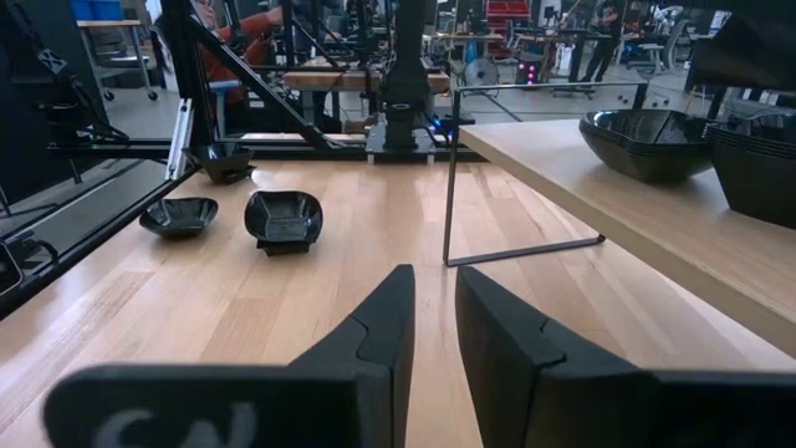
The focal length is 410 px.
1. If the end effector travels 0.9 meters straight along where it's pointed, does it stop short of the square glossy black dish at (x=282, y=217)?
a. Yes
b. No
b
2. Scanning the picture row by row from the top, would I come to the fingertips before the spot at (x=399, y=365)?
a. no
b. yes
b
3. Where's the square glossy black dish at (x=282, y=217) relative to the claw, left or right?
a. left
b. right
a
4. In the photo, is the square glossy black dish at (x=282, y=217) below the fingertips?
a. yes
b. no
b
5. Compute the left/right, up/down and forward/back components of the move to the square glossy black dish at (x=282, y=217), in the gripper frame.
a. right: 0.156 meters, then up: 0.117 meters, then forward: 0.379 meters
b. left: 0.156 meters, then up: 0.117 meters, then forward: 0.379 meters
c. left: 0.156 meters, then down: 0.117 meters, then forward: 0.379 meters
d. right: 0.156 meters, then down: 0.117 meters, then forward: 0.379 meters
c
